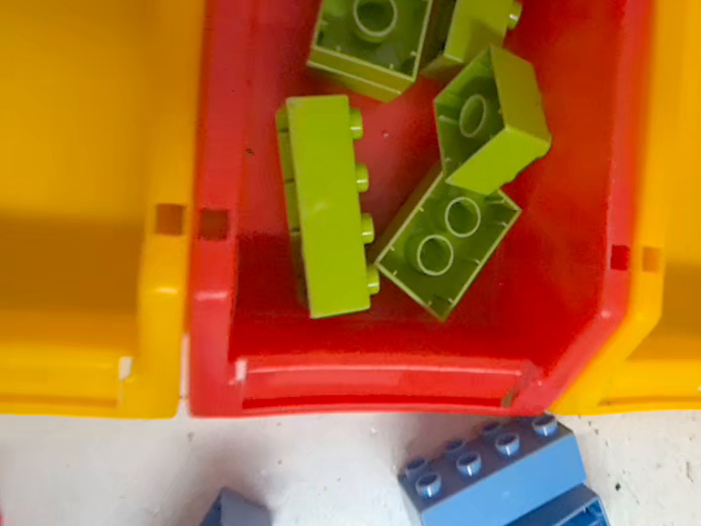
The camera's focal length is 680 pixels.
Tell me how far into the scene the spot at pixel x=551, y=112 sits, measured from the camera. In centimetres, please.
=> 22.5 cm
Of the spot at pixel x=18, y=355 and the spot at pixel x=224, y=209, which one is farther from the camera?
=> The spot at pixel x=18, y=355
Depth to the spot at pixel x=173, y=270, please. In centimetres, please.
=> 16.8 cm
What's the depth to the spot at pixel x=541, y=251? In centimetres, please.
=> 22.9 cm
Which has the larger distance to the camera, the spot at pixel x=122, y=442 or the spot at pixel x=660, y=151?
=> The spot at pixel x=122, y=442
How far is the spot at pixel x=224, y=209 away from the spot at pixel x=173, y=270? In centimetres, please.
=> 1.7 cm
